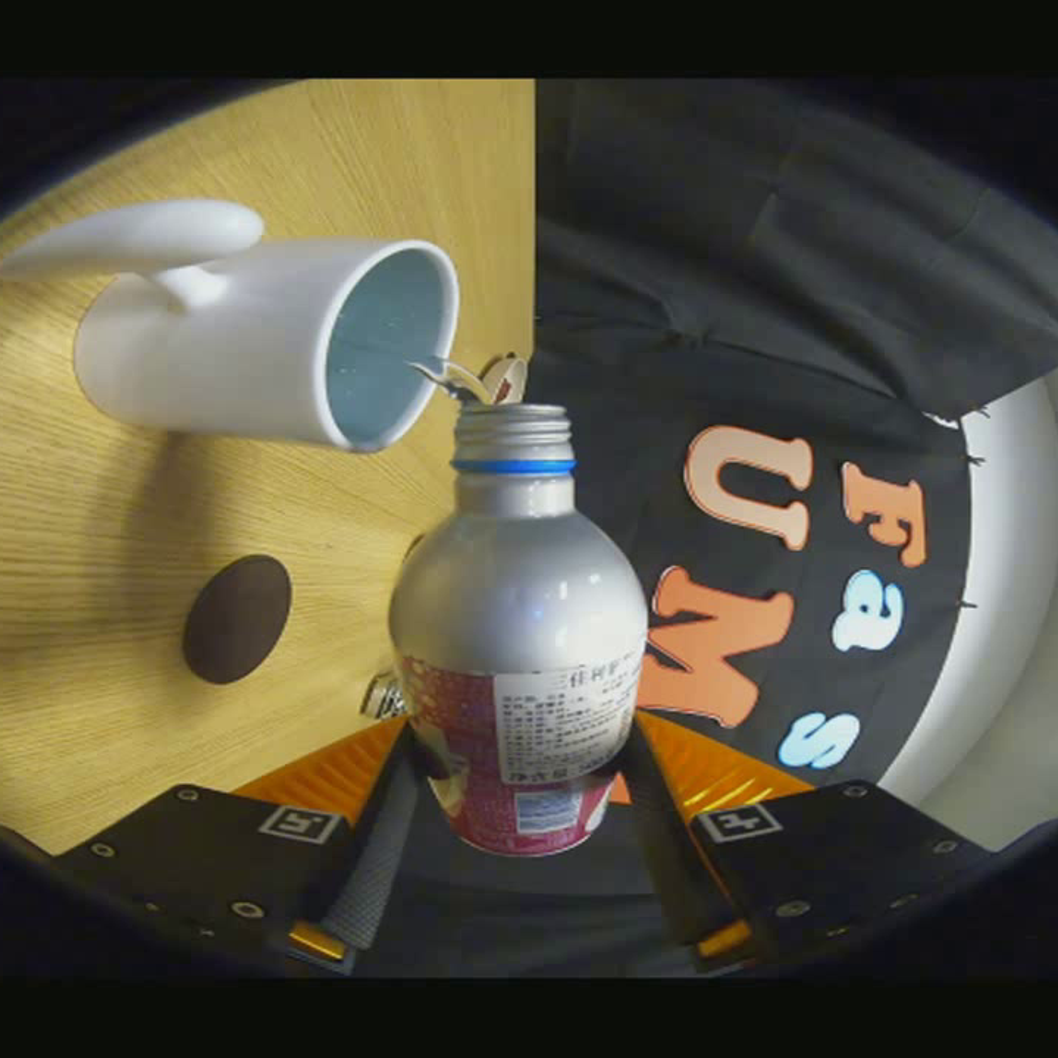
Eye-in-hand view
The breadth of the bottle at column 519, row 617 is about 6.1 cm.
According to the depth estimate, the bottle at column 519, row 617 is 9.5 cm from the camera.
